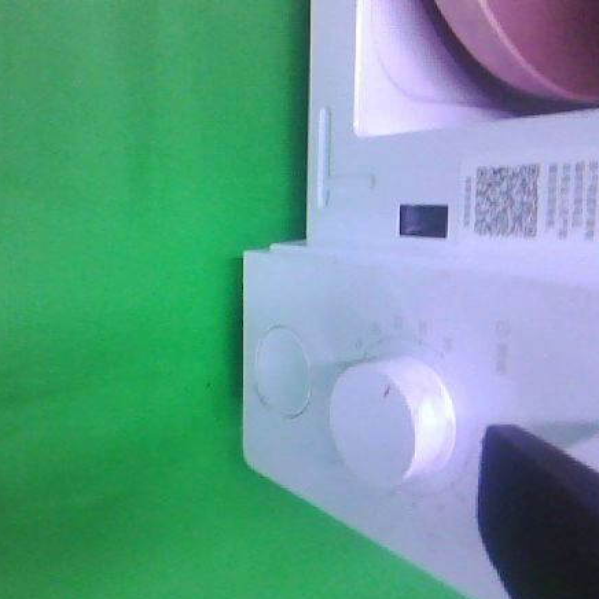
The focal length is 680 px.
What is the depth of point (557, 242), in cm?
17.8
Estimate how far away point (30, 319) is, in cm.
25.2
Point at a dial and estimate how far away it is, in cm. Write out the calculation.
Position in the image: (392, 422)
Opposite edges: (372, 361), (412, 478)
Size in the image = √((412 − 372)² + (478 − 361)²) = 124 px
True size ≈ 3.5 cm
Distance from the camera = focal length × true size ÷ size in the image = 680 × 3.5 ÷ 124 = 19.2 cm
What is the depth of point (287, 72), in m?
0.294
